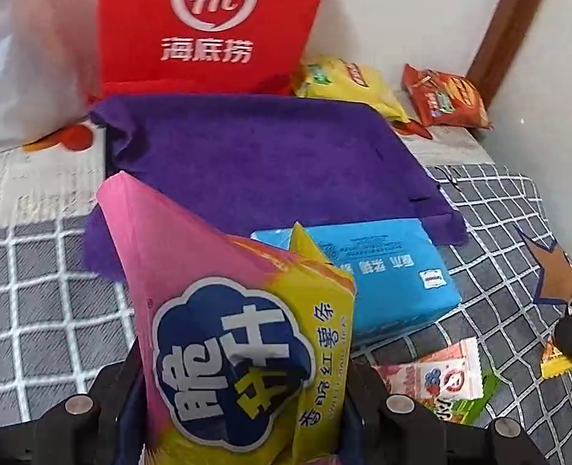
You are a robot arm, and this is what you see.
Input: camera distance: the point at x=71, y=127 less than the point at x=546, y=229? Answer in JSON.
Output: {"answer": true}
Input: camera distance: the point at x=478, y=317 less than the point at x=339, y=360? Answer in JSON.
Output: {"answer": false}
Input: camera distance: the point at x=407, y=429 less than the point at x=497, y=361? Answer in JSON.
Output: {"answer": true}
Input: Is the point at x=485, y=290 more than 0.2 meters from where the picture was taken? Answer in JSON.
Output: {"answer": true}
